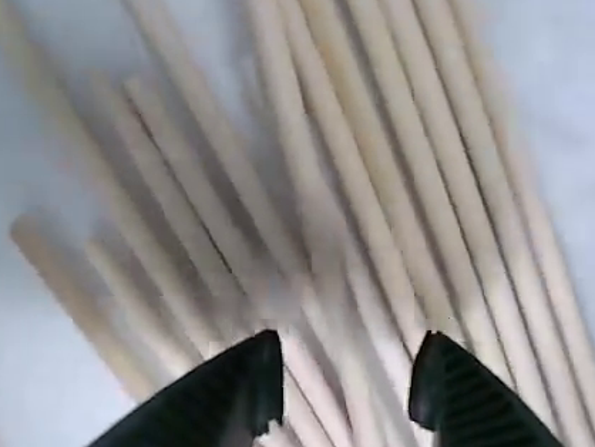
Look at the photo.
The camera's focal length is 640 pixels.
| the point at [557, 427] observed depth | 6.2 inches |
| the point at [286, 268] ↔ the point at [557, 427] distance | 3.2 inches |
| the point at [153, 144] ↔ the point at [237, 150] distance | 0.7 inches |
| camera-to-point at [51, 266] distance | 5.3 inches |
